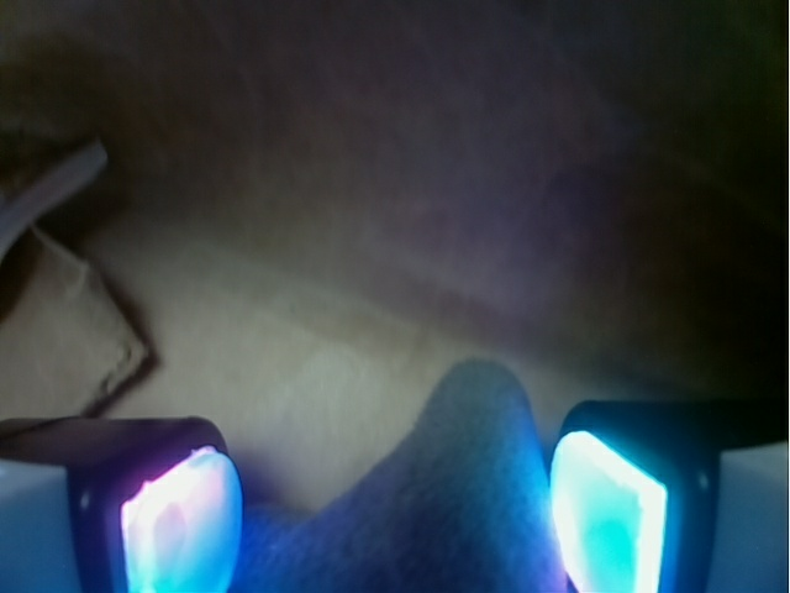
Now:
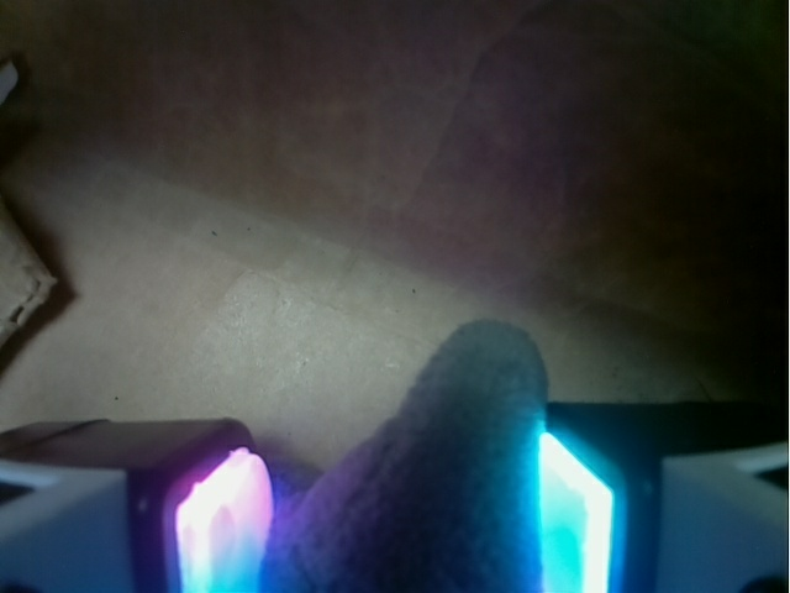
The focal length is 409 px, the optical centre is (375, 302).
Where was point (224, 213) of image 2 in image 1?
[303, 291]
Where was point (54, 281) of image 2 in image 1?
[146, 350]
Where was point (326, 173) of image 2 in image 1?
[401, 259]
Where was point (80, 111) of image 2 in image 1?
[171, 191]
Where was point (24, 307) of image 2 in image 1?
[113, 375]
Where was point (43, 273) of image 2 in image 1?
[136, 343]
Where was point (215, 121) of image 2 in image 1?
[300, 209]
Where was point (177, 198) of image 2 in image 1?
[259, 275]
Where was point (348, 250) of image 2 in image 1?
[420, 329]
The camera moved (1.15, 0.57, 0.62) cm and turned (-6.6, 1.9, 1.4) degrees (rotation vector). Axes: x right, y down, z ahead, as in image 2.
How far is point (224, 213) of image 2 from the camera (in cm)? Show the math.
In image 1: (303, 291)
Lens distortion: small
Corrected for the turn = (303, 291) rotated by (6.6, -1.9, -1.4) degrees = (287, 245)
Parallax in x = 287 - 224 = 63 px
Pixels from centre = 287 - 375 = -88 px
Depth = (focal length × move right - pixels from centre × move ahead) / parallax = (409 × 1.15 - (-88) × 0.62) / 63 = (470.35 - (-54.56)) / 63 = 524.91 / 63 = 8.3 cm
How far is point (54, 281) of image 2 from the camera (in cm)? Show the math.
In image 1: (146, 350)
Lens distortion: too large to triangulate
Depth ≈ 7.6 cm
